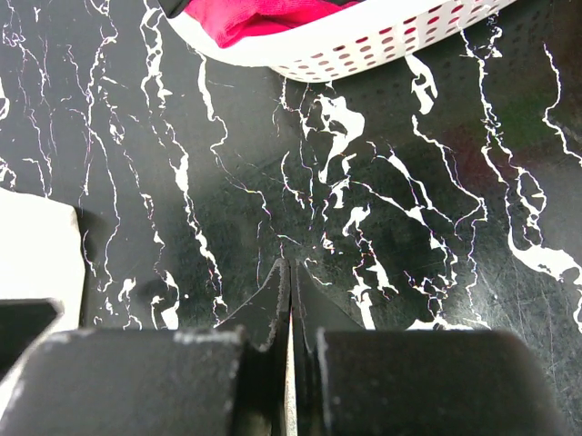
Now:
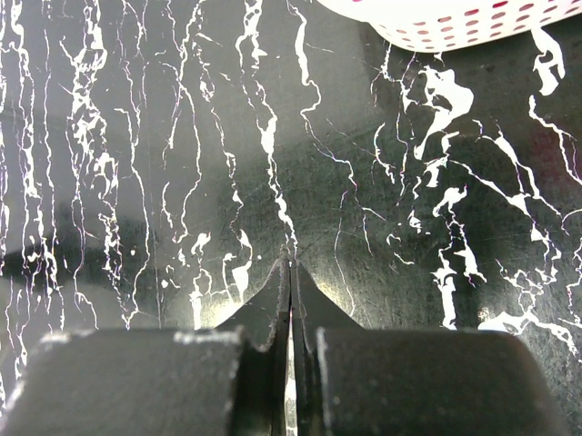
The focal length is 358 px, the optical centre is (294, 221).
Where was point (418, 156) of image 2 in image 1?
[323, 180]
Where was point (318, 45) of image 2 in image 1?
[220, 82]
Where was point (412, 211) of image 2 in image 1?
[324, 233]
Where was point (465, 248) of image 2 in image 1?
[375, 263]
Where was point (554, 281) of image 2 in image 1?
[455, 284]
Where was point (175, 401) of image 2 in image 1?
on the gripper
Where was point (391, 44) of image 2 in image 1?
[286, 77]
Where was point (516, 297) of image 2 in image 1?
[426, 304]
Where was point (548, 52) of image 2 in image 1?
[421, 75]
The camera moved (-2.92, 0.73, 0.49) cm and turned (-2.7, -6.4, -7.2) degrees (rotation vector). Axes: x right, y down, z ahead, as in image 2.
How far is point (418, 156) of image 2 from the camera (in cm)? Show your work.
In image 1: (323, 180)
Lens distortion: small
With the camera's turn undone = (323, 180) rotated by (2.7, 6.4, 7.2) degrees = (370, 169)
Disparity in x = 370 - 418 = -48 px
Pixels from centre = 370 - 294 = 76 px
Depth = (focal length × move right - pixels from centre × move ahead) / disparity = (358 × (-2.92) - 76 × 0.49) / (-48) = (-1045.36 - 37.24) / (-48) = -1082.6 / (-48) = 22.6 cm
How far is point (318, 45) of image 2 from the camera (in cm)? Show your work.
In image 1: (220, 82)
Lens distortion: small
With the camera's turn undone = (220, 82) rotated by (2.7, 6.4, 7.2) degrees = (279, 59)
Disparity in x = 279 - 318 = -39 px
Pixels from centre = 279 - 294 = -15 px
Depth = (focal length × move right - pixels from centre × move ahead) / disparity = (358 × (-2.92) - (-15) × 0.49) / (-39) = (-1045.36 - (-7.35)) / (-39) = -1038.01 / (-39) = 26.6 cm
